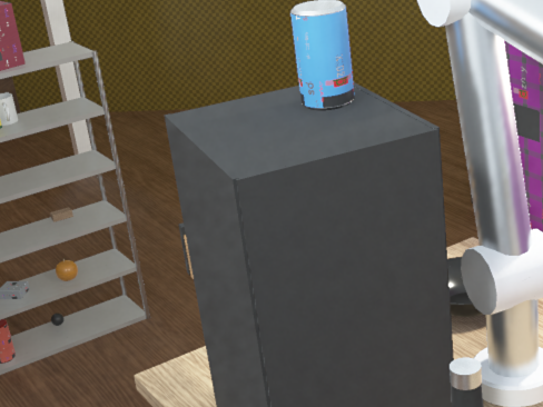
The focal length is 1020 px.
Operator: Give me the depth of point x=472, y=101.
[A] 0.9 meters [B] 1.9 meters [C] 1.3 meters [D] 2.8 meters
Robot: C
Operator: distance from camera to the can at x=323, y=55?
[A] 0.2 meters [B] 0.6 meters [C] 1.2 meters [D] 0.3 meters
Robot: C
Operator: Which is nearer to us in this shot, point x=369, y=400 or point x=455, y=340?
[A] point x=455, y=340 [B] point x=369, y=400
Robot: B
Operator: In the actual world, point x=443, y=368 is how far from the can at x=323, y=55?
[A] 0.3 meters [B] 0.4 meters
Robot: B
